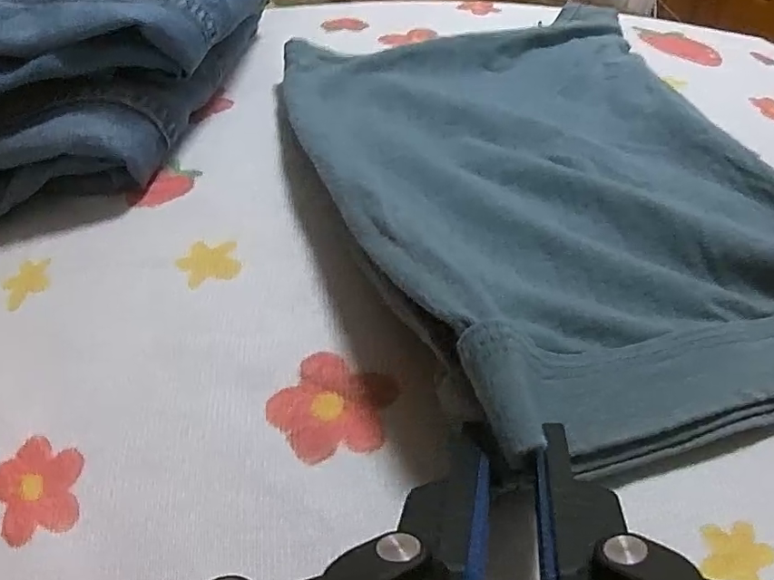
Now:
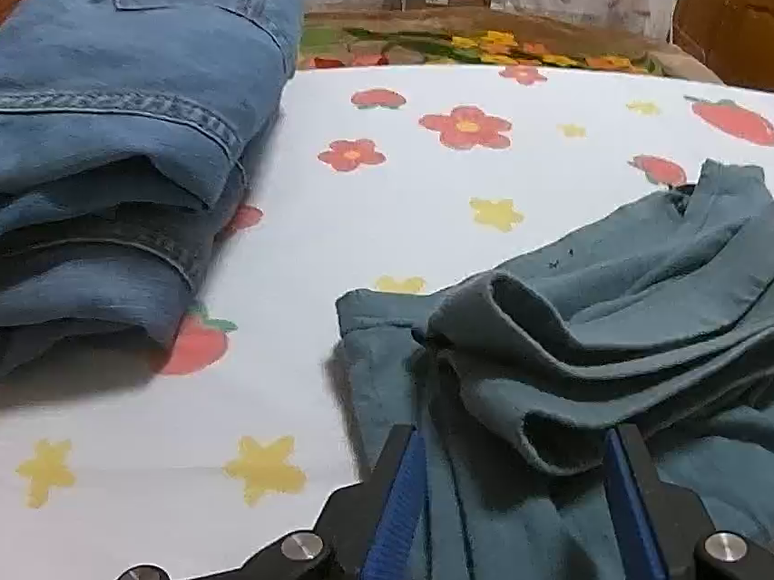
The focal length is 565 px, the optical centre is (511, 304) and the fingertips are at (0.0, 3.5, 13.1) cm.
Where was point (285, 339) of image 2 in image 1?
[242, 177]
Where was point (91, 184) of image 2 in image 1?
[92, 50]
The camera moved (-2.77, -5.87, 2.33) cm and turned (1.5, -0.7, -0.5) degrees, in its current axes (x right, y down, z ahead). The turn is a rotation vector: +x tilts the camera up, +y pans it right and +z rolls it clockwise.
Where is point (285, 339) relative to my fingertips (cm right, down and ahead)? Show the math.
In image 1: (242, 177)
Lens distortion: too large to triangulate
Estimated depth ≈ 18.6 cm
Right of the camera ≈ -7.9 cm
Down from the camera ≈ 1.2 cm
From the fingertips = (right, down, depth) - fingertips = (-7.9, 1.2, 18.6) - (0.0, 3.5, 13.1) = (-7.9, -2.3, 5.5) cm
Between the fingers? no
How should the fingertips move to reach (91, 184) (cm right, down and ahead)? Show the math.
In image 1: (92, 50)
Lens distortion: too large to triangulate
Estimated depth ≈ 13.7 cm
Right of the camera ≈ -13.1 cm
Down from the camera ≈ -3.8 cm
From the fingertips = (right, down, depth) - fingertips = (-13.1, -3.8, 13.7) - (0.0, 3.5, 13.1) = (-13.1, -7.3, 0.6) cm
Between the fingers? no
